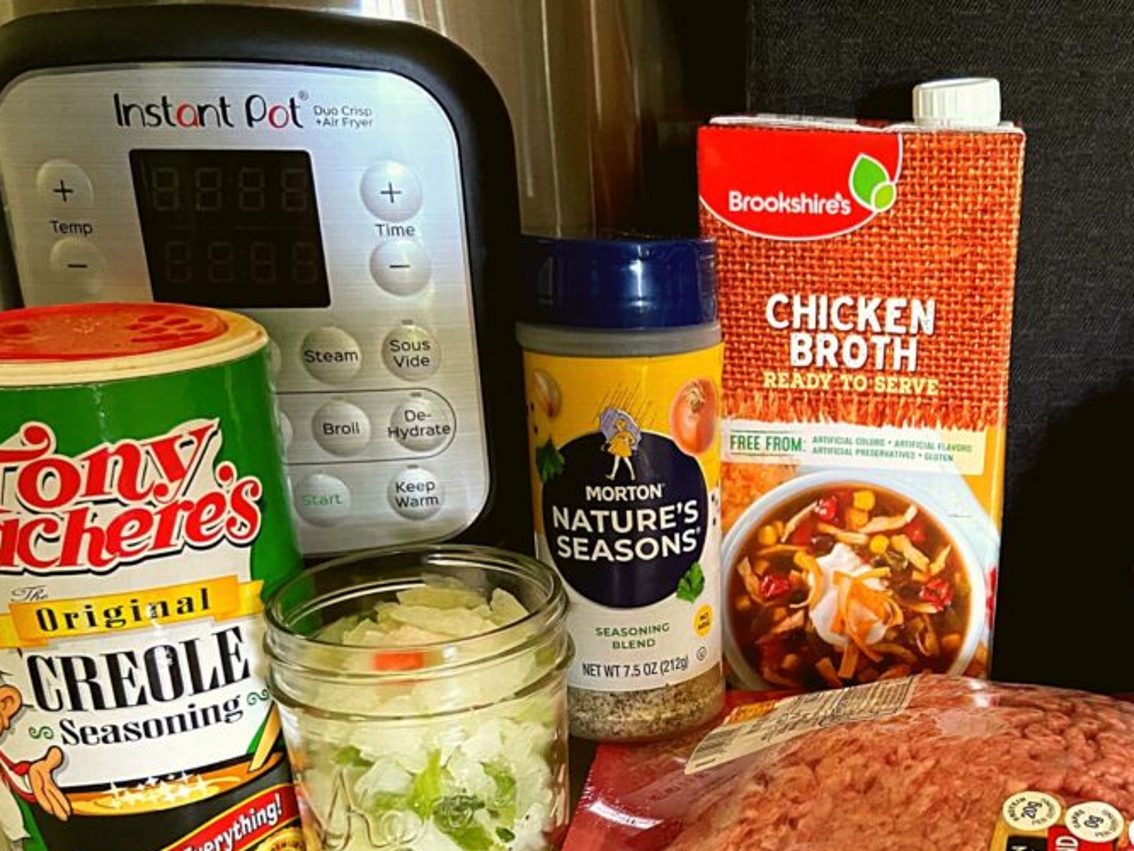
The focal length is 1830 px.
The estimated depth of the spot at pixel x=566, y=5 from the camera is 51.7 cm.
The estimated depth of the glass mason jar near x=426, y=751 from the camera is 44.8 cm.
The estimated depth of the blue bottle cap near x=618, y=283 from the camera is 48.1 cm.
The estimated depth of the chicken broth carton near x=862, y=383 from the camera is 54.2 cm.
